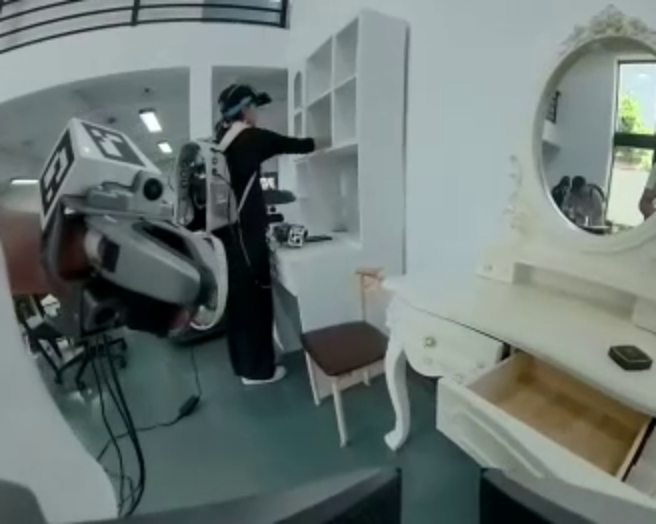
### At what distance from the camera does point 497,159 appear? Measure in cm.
98.1

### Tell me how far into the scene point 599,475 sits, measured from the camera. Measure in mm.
205

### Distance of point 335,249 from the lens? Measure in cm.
159.6

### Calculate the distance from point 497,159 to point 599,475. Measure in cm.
105.3

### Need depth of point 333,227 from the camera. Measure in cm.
219.1

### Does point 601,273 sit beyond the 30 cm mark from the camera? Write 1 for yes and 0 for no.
1

